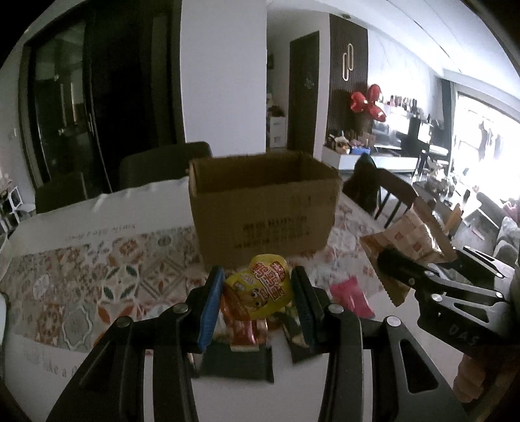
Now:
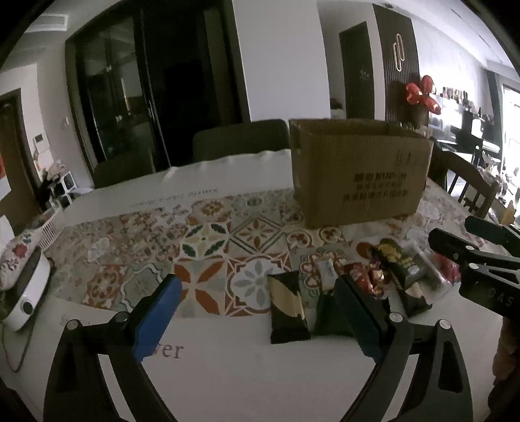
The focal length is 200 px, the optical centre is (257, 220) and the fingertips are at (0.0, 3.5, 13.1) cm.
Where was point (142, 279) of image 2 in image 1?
[75, 319]
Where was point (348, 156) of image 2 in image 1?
[231, 212]
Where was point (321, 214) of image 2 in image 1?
[215, 260]
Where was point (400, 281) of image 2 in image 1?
[288, 330]
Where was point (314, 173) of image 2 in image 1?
[199, 230]
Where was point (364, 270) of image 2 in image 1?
[248, 320]
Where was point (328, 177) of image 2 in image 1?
[214, 231]
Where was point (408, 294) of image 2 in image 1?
[294, 343]
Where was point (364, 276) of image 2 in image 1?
[246, 326]
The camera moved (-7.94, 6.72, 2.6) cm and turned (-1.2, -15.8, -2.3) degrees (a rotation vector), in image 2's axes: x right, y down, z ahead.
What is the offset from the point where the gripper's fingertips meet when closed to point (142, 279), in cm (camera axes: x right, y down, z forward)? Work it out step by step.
In image 1: (75, 319)
Lens distortion: too large to triangulate
Depth by eye ≈ 26.7 cm
Right of the camera ≈ -18.1 cm
Down from the camera ≈ 9.3 cm
From the fingertips = (right, down, depth) - fingertips = (-18.1, 9.3, 26.7) - (0.0, 3.5, 13.1) = (-18.1, 5.8, 13.6) cm
Between the fingers? no
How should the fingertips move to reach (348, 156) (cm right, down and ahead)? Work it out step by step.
In image 1: (231, 212)
Lens distortion: too large to triangulate
Depth by eye ≈ 23.7 cm
Right of the camera ≈ 12.0 cm
Down from the camera ≈ -8.6 cm
From the fingertips = (right, down, depth) - fingertips = (12.0, -8.6, 23.7) - (0.0, 3.5, 13.1) = (12.0, -12.1, 10.6) cm
Between the fingers? no
